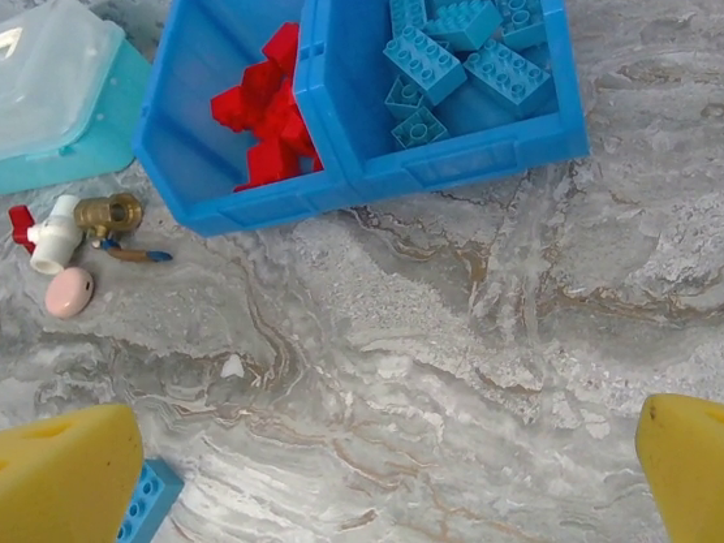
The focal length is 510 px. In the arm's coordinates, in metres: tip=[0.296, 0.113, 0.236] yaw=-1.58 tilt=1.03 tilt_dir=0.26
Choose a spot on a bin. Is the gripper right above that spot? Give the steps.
Bin: pixel (472, 160)
Where the gripper would land: (562, 486)
Gap right in the picture ≈ -0.015 m
Gap up in the picture ≈ 0.184 m
Picture right, in the arm's axes = (cos(yaw), sin(yaw)) = (cos(-1.58), sin(-1.58)) = (-0.009, -1.000)
Picture up, in the arm's axes = (-sin(yaw), cos(yaw)) = (1.000, -0.009)
Move = gap right × picture right + gap up × picture up = -0.015 × (-0.009, -1.000) + 0.184 × (1.000, -0.009) = (0.184, 0.013) m
Goal = tip + move = (0.296, 0.113) + (0.184, 0.013) = (0.480, 0.126) m
Length of the move = √(0.184² + 0.013²) = 0.184 m
Lined up (within 0.02 m)? 0.184 ≥ 0.02, so no
